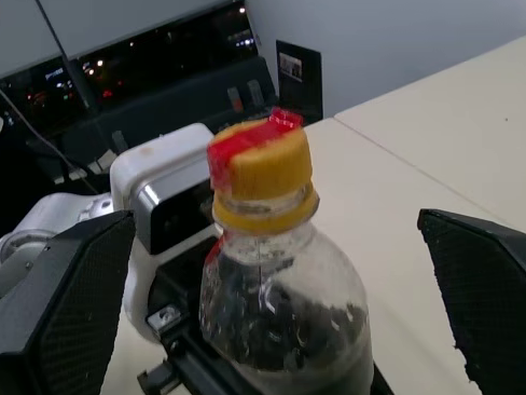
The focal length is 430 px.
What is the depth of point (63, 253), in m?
0.073
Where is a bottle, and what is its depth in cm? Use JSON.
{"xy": [285, 303], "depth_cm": 11.6}
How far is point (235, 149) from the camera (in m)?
0.101
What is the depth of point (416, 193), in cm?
44.9
